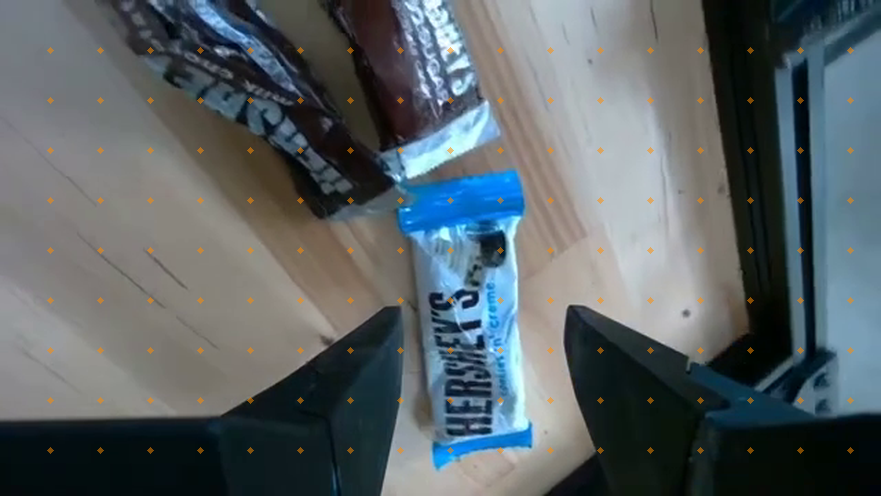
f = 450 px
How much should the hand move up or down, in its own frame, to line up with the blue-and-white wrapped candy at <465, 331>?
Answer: down 0.9cm
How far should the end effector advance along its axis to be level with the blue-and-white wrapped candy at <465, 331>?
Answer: 1.1cm
